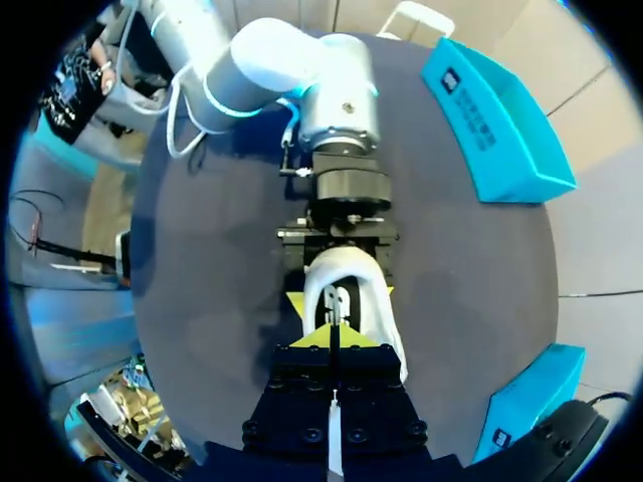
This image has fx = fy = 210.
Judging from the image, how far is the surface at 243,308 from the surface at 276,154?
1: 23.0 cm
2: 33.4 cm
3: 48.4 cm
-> 1
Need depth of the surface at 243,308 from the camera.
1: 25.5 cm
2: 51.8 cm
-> 1
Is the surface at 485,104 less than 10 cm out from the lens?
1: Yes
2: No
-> 2
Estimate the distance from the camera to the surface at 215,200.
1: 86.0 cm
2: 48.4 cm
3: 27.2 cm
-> 3
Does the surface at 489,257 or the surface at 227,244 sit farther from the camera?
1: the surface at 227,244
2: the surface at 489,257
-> 2
